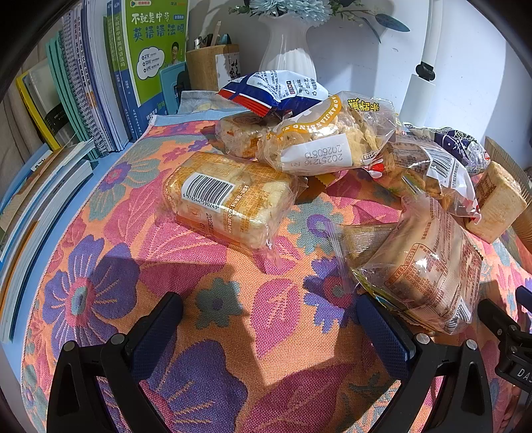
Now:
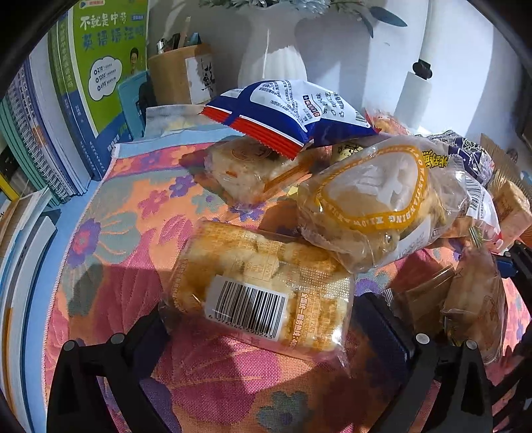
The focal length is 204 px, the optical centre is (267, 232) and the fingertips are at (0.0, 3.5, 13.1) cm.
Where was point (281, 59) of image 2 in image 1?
[291, 59]
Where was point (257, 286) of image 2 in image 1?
[217, 178]
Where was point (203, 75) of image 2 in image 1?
[229, 69]
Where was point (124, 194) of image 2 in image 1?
[153, 148]
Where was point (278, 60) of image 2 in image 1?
[288, 59]
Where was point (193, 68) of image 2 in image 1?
[221, 63]
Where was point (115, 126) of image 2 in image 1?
[155, 102]
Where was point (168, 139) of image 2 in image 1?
[195, 115]
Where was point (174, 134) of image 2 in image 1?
[200, 112]
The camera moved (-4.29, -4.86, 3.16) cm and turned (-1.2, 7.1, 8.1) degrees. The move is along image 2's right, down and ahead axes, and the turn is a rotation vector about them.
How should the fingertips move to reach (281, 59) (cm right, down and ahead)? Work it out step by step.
Match in image 1: (291, 59)
Lens distortion: too large to triangulate
Estimated depth ≈ 17.2 cm
Right of the camera ≈ 1.7 cm
Down from the camera ≈ -20.1 cm
From the fingertips = (right, down, depth) - fingertips = (1.7, -20.1, 17.2) - (0.0, 3.5, 13.1) = (1.7, -23.6, 4.1) cm
Between the fingers? no
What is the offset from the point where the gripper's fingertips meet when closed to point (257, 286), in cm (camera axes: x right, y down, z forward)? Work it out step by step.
Match in image 1: (217, 178)
Lens distortion: small
Corrected for the turn = (217, 178) rotated by (1.2, -7.1, -8.1) degrees = (181, 181)
Shift in y = 181 - 286 = -105 px
Pixels from centre = 181 - 232 = -51 px
Depth = (focal length × move down - pixels from centre × move ahead) / shift = (204 × (-4.86) - (-51) × 3.16) / (-105) = (-991.44 - (-161.16)) / (-105) = -830.28 / (-105) = 7.9 cm
Right of the camera = (x - centre x) × depth / focal length = (257 - 267) × 7.9 / 204 = -0.4 cm
Down from the camera = (y - centre y) × depth / focal length = (286 - 232) × 7.9 / 204 = 2.1 cm
From the fingertips = (right, down, depth) - fingertips = (-0.4, 2.1, 7.9) - (0.0, 3.5, 13.1) = (-0.4, -1.4, -5.2) cm
Between the fingers? no
